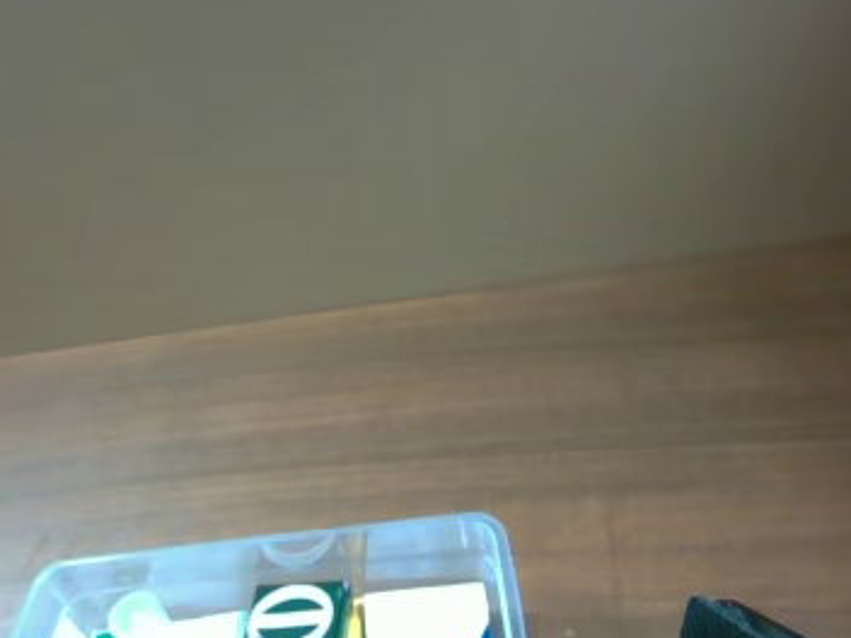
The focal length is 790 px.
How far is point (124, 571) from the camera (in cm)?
53.0
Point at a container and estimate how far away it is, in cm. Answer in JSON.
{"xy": [450, 549], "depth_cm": 50.4}
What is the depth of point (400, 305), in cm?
84.2
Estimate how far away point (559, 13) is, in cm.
64.1
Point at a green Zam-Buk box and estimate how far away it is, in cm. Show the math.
Location: (293, 634)
Edge pixels: (245, 634), (344, 634)
Apparent size = 344 − 245 = 99 px
True size ≈ 6.4 cm
Distance from the camera = focal length × true size / apparent size = 790 × 6.4 / 99 = 51.1 cm
